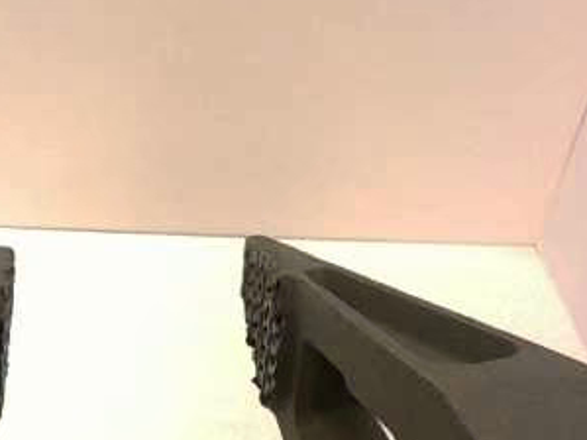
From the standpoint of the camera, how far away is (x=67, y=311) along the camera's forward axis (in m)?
0.543

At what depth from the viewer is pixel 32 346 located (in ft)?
1.695

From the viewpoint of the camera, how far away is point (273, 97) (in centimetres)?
55.3

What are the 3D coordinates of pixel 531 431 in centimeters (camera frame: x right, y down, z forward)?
(2.0, 1.8, 8.4)

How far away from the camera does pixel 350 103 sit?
22.27 inches

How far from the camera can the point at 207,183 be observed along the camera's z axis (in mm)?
590

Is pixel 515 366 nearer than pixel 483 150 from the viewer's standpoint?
Yes

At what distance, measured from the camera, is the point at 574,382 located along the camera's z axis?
0.094 meters

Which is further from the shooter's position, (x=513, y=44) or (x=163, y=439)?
(x=513, y=44)

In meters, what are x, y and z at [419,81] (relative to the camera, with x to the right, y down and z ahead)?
(0.076, -0.089, 0.563)

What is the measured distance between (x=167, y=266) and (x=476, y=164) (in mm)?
220

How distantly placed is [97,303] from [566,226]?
1.057 feet

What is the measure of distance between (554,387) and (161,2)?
17.41 inches

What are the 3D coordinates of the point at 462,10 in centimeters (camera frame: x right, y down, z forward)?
(9.8, -12.7, 53.5)

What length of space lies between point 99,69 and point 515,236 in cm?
32.7

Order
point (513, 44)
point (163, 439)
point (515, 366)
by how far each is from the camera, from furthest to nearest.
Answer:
point (513, 44)
point (163, 439)
point (515, 366)

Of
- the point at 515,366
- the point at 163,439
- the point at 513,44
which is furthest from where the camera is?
the point at 513,44

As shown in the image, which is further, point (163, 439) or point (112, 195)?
point (112, 195)

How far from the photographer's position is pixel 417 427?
0.092 meters

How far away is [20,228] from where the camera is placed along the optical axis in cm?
59.1

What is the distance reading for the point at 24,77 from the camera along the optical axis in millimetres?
512

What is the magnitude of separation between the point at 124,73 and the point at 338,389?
1.447 feet

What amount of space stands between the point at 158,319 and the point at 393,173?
0.191 m
